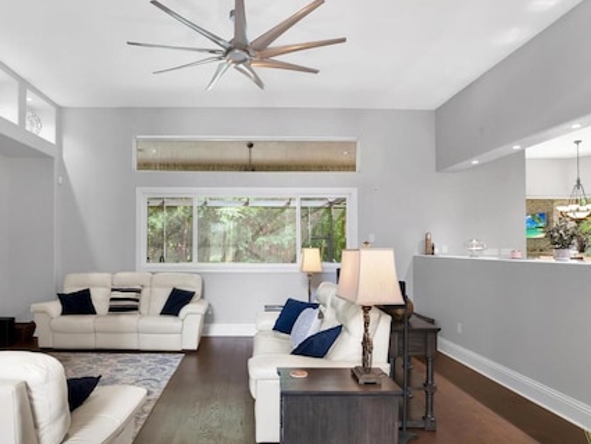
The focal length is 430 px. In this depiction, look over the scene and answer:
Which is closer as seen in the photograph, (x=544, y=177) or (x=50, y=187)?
(x=50, y=187)

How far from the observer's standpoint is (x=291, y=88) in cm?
553

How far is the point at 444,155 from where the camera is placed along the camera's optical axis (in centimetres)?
626

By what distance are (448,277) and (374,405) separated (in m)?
3.47

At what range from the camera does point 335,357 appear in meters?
2.93

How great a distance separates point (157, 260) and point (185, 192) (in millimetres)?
1085

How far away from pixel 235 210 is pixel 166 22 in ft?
9.54

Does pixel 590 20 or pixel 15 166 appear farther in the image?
pixel 15 166

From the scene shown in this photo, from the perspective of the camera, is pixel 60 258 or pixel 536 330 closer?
pixel 536 330

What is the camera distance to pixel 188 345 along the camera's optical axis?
16.9 feet

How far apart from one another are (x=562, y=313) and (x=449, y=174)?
3139 millimetres

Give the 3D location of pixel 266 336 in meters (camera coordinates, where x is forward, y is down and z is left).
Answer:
(3.95, 1.07, 0.28)

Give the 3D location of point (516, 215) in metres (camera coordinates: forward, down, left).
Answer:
(6.53, -0.08, -3.08)

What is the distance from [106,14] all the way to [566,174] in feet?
25.9

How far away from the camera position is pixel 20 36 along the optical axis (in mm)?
4019

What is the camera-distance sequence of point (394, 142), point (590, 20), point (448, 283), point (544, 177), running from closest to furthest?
point (590, 20), point (448, 283), point (394, 142), point (544, 177)

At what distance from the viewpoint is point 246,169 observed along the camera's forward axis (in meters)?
6.25

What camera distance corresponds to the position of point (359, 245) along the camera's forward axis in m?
6.40

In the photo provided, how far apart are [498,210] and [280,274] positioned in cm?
323

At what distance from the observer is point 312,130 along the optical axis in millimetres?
6335

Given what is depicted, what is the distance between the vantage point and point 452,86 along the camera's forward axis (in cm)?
569

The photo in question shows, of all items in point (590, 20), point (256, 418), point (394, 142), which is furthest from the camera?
point (394, 142)

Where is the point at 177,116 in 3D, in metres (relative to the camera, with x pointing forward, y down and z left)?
(6.13, -1.51, 1.71)
